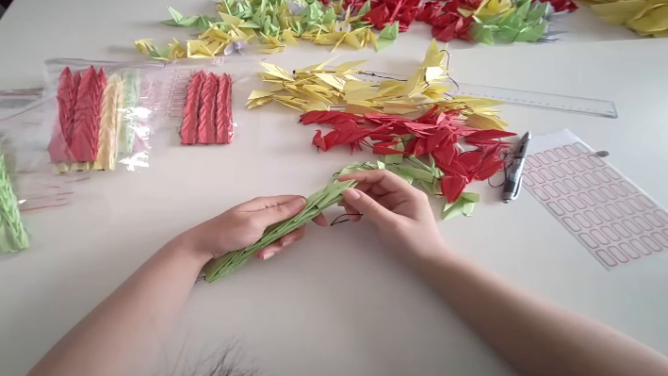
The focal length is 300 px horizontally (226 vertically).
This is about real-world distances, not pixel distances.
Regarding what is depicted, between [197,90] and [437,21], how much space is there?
443 mm

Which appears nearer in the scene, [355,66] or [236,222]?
[236,222]

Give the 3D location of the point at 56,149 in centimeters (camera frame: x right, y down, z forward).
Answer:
(-32.5, -5.9, 28.5)

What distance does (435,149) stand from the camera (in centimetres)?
38.5

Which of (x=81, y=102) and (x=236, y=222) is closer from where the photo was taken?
(x=236, y=222)

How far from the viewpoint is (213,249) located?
0.840ft

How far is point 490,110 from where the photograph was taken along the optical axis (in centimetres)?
45.7

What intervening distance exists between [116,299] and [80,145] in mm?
231

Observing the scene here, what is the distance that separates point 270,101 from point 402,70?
0.219m

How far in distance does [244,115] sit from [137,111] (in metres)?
0.148

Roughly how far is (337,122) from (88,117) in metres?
0.313

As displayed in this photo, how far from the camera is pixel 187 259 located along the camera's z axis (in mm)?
255

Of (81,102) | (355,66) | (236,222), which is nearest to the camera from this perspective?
(236,222)

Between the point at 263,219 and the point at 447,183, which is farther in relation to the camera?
the point at 447,183

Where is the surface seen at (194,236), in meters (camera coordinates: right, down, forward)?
(-0.127, 0.060, 0.257)

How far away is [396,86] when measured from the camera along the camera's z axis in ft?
1.399

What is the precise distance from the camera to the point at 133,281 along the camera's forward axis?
0.781 ft

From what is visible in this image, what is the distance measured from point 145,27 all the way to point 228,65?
23.1 cm

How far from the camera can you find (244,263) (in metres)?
0.304

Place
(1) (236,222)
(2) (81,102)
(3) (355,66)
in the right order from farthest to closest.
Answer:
(3) (355,66) → (2) (81,102) → (1) (236,222)

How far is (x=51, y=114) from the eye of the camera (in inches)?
11.72

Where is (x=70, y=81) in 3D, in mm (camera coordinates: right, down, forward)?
(-341, -184, 311)

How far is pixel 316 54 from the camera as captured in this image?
48.3 centimetres
